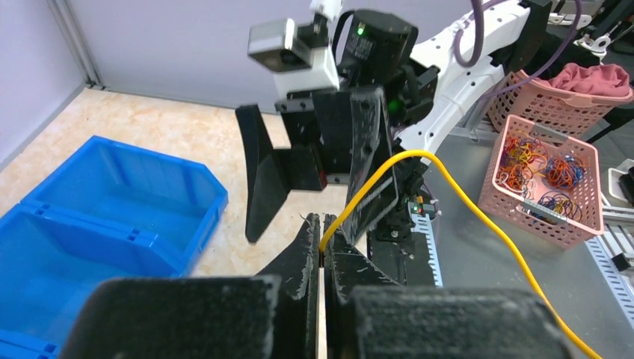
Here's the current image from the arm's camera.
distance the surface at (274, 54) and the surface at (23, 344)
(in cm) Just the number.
40.0
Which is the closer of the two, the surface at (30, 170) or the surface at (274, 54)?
surface at (274, 54)
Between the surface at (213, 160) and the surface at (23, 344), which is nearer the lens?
surface at (23, 344)
